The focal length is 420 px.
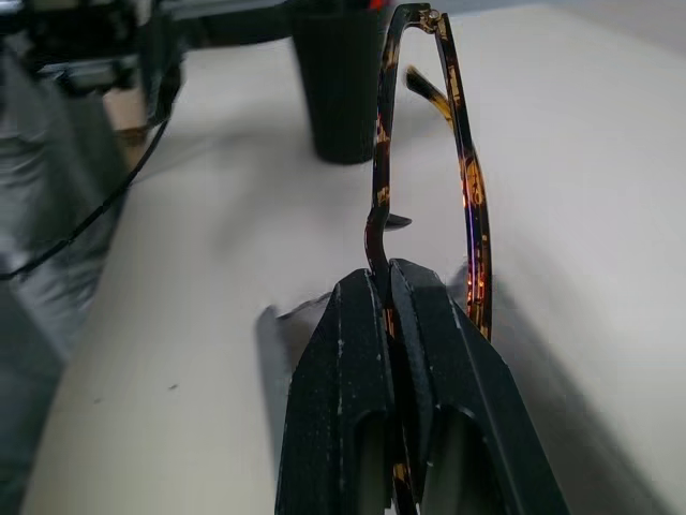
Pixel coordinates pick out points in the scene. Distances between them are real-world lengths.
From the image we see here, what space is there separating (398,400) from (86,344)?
237mm

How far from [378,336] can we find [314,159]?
0.310 metres

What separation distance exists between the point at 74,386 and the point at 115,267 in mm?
98

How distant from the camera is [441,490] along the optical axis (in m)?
0.062

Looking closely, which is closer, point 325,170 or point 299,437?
point 299,437

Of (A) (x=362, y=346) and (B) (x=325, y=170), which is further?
(B) (x=325, y=170)

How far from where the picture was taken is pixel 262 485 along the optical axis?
0.174 meters

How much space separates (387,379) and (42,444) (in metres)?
0.214

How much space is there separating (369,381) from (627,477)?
0.500 ft

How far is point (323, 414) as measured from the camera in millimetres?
59

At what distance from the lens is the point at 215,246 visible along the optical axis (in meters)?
0.292

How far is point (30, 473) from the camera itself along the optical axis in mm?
189

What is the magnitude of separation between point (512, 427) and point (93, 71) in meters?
0.244

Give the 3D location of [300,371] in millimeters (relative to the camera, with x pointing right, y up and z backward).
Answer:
(-6, -18, -66)

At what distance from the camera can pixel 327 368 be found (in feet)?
0.215

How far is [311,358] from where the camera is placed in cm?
6.8

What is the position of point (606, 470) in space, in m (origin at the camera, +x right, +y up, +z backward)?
(0.100, -0.080, -0.157)

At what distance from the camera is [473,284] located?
0.093 metres

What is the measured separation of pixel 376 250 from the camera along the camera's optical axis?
95 millimetres

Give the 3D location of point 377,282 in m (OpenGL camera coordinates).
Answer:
(0.008, -0.005, -0.088)
